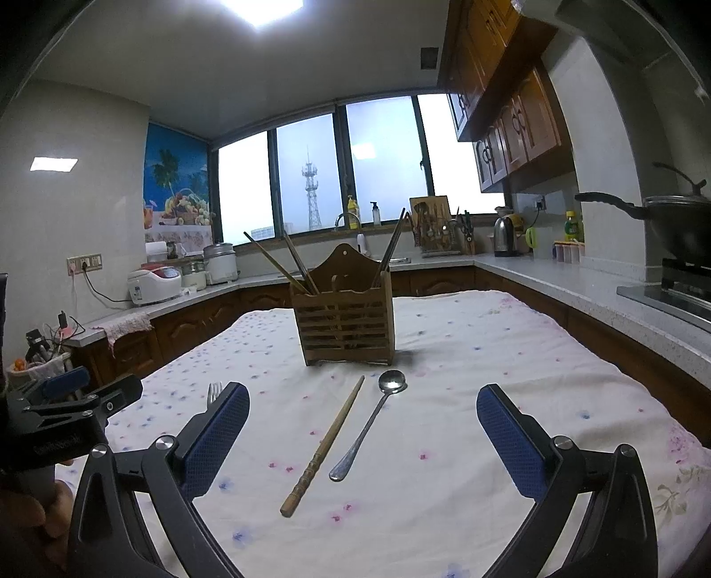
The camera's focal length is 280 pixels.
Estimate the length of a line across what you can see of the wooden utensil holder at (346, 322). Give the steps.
True size ~ 19.0 cm
Edge pixels: (338, 245), (345, 360)
Apparent size = sqrt((345 - 338)**2 + (360 - 245)**2) = 115 px
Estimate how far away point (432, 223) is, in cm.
173.9
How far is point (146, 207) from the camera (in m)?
1.46
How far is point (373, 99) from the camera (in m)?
1.85
